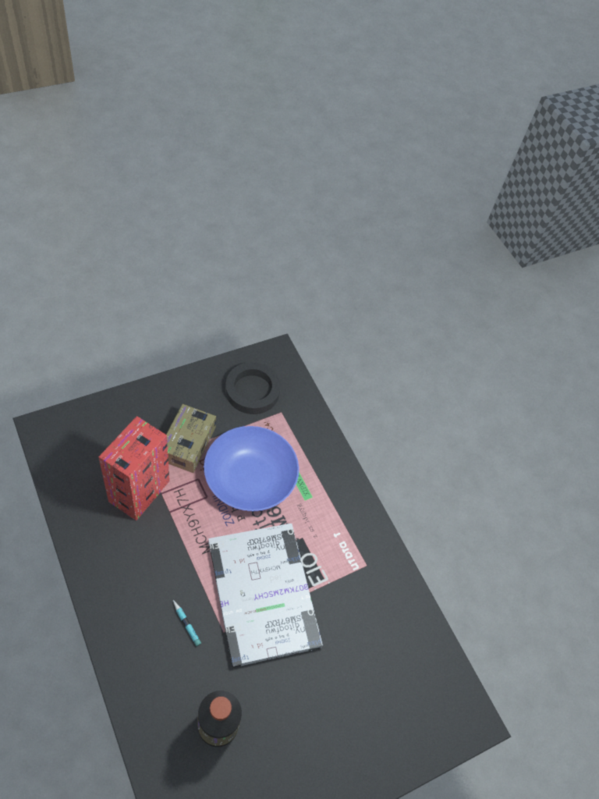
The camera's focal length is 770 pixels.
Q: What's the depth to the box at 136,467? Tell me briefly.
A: Approximately 1.2m.
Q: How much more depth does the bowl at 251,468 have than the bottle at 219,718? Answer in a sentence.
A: Depth difference is 0.4m.
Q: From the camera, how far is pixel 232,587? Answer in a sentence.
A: It's roughly 1.3m from the lens.
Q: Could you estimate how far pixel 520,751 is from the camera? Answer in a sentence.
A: It's about 1.9m away.
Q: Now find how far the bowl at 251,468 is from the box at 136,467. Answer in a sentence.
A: My estimate is 0.3m.
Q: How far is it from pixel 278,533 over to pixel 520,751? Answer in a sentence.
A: They're about 1.0m apart.
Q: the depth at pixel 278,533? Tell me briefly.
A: Looks like 1.4m.
